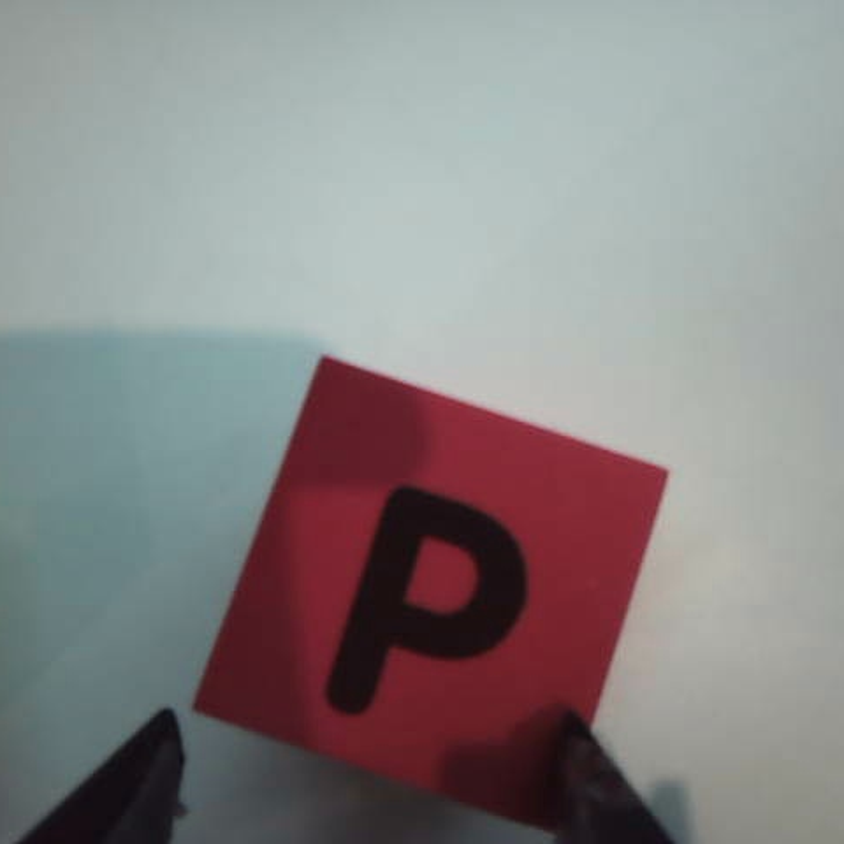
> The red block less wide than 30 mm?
No
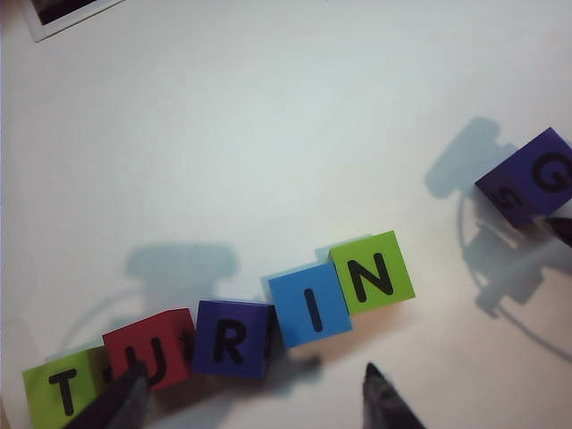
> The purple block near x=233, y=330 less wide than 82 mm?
Yes
